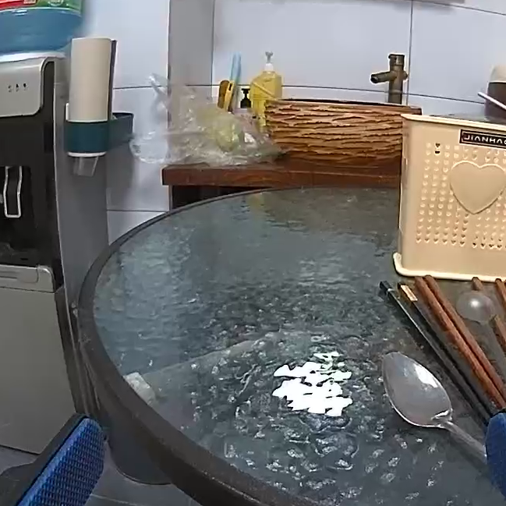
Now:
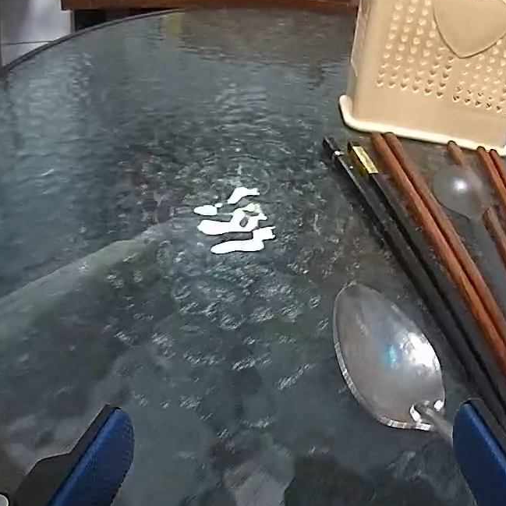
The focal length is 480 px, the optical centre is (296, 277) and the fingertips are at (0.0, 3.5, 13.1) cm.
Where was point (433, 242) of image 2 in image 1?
[453, 339]
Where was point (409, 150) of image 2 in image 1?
[442, 285]
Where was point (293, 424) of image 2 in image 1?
[355, 452]
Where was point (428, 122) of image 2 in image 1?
[456, 265]
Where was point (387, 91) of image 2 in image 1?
[425, 245]
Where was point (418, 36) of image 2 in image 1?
[441, 202]
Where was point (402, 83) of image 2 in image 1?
[435, 238]
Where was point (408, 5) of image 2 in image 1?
[431, 181]
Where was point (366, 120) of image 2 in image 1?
[411, 268]
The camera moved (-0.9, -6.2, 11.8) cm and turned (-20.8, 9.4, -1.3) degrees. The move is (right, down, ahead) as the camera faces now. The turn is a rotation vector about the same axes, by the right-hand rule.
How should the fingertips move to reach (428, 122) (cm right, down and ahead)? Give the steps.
Same point in image 1: (456, 265)
Lens distortion: noticeable, but triangulation still works here
Without the rotation = (456, 265) rotated by (20.8, -9.4, 1.3) degrees = (383, 88)
Disparity in x = 383 − 428 = -45 px
Pixels from centre = 383 − 296 = 87 px
Depth = (focal length × move right − pixels from centre × move ahead) / disparity = (480 × (-0.9) − 87 × 11.8) / (-45) = (-432 − 1026.6) / (-45) = -1458.6 / (-45) = 32.4 cm
Right of the camera ≈ 9.5 cm
Down from the camera ≈ -11.2 cm
From the fingertips = (right, down, depth) − fingertips = (9.5, -11.2, 32.4) − (0.0, 3.5, 13.1) = (9.5, -14.7, 19.3) cm
Between the fingers? no
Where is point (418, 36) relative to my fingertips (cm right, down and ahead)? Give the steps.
Same point in image 1: (441, 202)
Lens distortion: too large to triangulate
Depth by eye ≈ 28.1 cm
Right of the camera ≈ 8.0 cm
Down from the camera ≈ -15.9 cm
From the fingertips = (right, down, depth) − fingertips = (8.0, -15.9, 28.1) − (0.0, 3.5, 13.1) = (8.0, -19.4, 15.0) cm
Between the fingers? no
